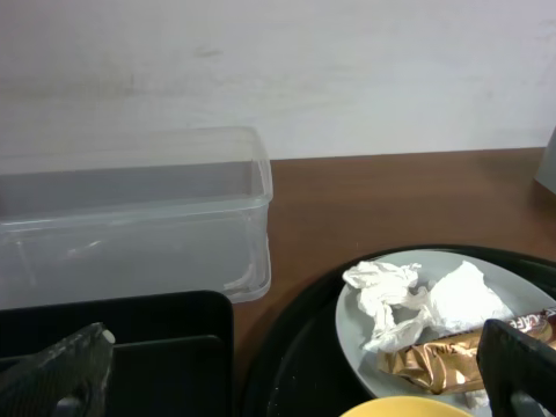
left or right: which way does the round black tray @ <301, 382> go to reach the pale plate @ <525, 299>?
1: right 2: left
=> 1
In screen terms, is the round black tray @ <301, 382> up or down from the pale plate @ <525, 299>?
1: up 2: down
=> 2
